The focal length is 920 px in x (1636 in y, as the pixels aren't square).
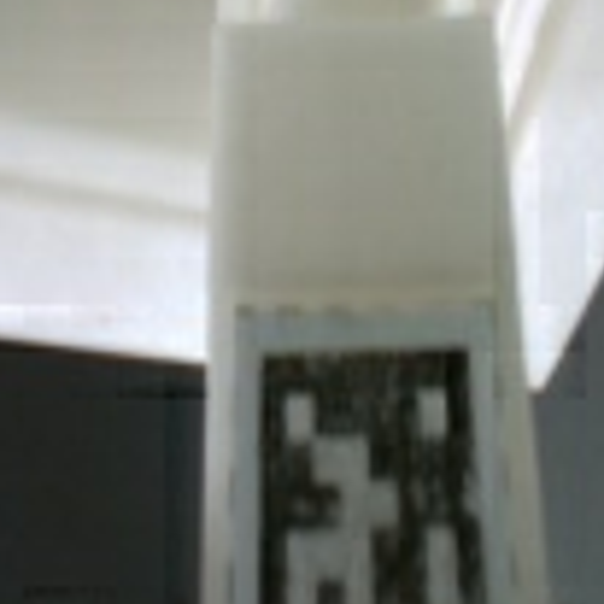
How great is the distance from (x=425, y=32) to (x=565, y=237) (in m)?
0.066

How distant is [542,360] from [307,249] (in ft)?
0.292

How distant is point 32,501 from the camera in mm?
228

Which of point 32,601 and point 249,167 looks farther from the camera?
point 32,601

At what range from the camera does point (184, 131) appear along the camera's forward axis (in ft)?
0.420

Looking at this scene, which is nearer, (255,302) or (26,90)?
(255,302)

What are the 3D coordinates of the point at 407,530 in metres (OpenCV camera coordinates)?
(0.008, 0.010, 0.072)

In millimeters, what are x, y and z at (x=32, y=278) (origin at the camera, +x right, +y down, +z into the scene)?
(-40, -2, 138)

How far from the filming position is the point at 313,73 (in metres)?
0.081

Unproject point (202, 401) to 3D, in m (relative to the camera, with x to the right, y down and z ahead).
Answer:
(-0.022, 0.013, 0.210)

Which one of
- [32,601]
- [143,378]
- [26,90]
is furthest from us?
[32,601]

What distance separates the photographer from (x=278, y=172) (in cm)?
7.9

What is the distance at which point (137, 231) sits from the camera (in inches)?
5.29

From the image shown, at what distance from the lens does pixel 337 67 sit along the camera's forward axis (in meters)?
0.081

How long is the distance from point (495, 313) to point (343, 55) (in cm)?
1.8

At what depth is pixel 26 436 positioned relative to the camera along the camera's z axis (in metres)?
0.214

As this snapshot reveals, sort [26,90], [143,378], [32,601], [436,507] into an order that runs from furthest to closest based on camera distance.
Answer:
[32,601]
[143,378]
[26,90]
[436,507]

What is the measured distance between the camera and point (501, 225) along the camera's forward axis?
0.077m

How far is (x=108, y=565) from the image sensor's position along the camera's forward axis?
0.802ft

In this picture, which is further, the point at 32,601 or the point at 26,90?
the point at 32,601

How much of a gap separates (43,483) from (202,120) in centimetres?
11.3
